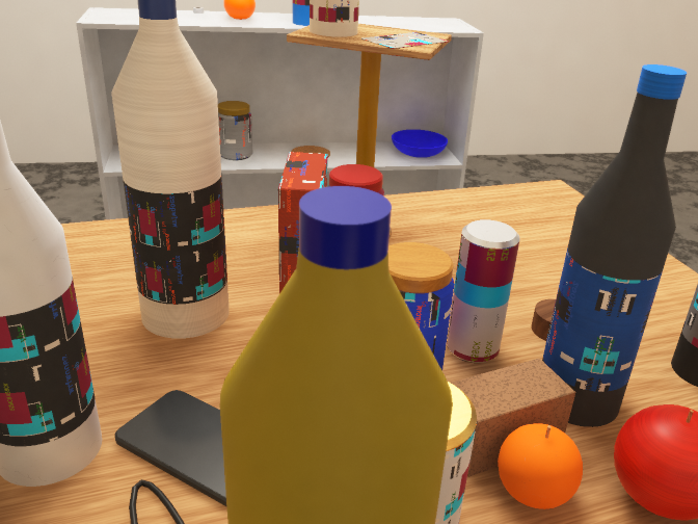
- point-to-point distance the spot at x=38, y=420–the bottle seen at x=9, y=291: 0.106 m
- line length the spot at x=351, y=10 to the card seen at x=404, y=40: 0.065 m
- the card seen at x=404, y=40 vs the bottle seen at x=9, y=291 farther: the card
